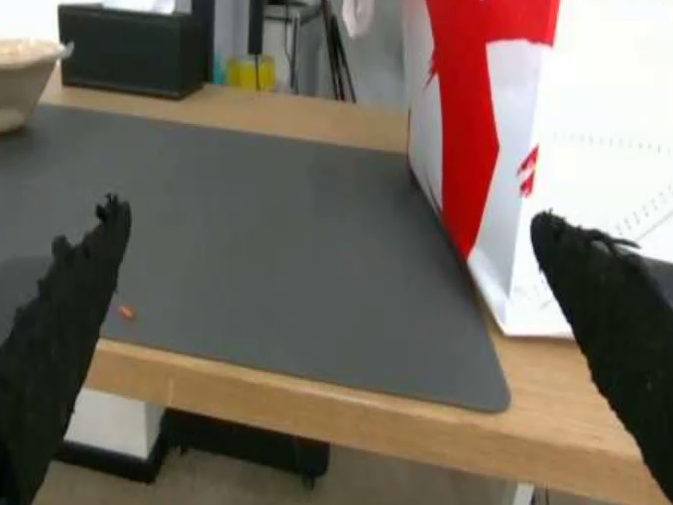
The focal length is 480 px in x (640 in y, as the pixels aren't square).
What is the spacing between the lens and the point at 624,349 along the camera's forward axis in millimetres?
100

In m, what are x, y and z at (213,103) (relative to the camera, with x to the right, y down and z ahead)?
(-0.191, -0.173, 0.729)

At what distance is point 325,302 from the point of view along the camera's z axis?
1.075 feet

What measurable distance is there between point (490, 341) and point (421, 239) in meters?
0.119

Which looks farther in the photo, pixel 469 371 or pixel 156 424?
pixel 156 424

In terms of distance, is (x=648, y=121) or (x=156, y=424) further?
(x=156, y=424)

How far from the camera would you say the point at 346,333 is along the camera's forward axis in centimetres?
30.2

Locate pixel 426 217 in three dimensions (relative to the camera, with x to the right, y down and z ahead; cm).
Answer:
(8.4, -2.4, 45.9)

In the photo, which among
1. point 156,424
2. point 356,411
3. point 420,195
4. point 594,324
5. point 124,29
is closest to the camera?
point 594,324

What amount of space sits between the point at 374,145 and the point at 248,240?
0.295 metres

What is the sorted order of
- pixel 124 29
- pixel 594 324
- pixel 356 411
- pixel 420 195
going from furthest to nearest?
pixel 124 29 > pixel 420 195 > pixel 356 411 > pixel 594 324

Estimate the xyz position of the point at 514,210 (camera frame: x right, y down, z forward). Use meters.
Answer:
(0.105, -0.019, 0.293)

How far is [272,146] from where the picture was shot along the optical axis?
0.582 meters

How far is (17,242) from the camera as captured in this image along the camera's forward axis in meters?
0.337

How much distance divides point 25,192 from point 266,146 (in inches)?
10.52

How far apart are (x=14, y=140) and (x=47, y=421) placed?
525 mm

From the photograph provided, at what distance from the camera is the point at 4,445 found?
0.234ft

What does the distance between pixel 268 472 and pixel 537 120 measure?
48.63 inches

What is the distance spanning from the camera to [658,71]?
270 millimetres

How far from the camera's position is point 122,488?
123.8cm

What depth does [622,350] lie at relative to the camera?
10.0 centimetres

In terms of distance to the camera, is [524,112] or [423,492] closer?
[524,112]

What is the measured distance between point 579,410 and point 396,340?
0.101 meters
